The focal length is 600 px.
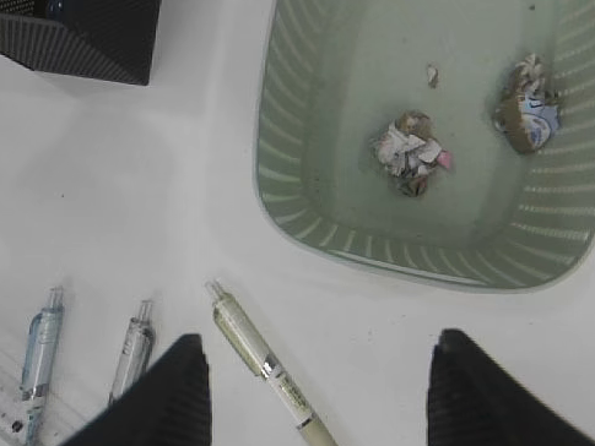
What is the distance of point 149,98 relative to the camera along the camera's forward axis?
356mm

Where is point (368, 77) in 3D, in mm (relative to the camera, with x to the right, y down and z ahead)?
(41, -83, 342)

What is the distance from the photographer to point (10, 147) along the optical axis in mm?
361

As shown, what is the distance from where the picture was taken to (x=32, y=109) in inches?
14.19

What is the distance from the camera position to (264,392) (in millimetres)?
343

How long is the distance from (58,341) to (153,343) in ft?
0.181

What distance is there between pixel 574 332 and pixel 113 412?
303 mm

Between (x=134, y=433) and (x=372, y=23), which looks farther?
(x=372, y=23)

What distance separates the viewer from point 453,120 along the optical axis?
0.337m

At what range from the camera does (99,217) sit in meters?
0.355

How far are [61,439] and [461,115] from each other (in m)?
0.292

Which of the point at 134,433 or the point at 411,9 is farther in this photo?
the point at 411,9

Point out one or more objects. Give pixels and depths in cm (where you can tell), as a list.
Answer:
- cream pen (284, 395): 33.5 cm
- pen holder (63, 7)

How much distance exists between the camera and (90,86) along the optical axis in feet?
1.176

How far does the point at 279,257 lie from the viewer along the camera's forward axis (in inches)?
13.61

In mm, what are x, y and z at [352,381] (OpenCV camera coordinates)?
(31, 90, 340)

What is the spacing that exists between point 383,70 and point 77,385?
0.823 ft
